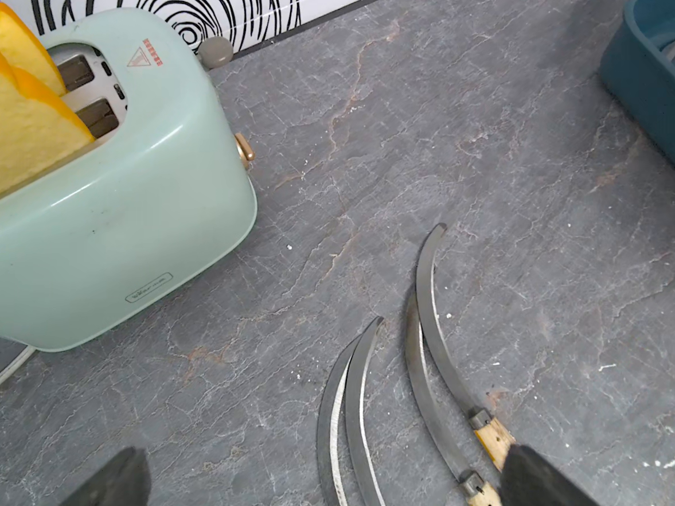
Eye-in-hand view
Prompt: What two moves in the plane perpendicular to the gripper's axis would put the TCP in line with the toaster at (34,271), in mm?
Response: 175 mm to the left / 33 mm down

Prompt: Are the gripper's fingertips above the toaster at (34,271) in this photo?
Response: no

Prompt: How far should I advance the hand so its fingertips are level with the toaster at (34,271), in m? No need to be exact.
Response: approx. 0.14 m

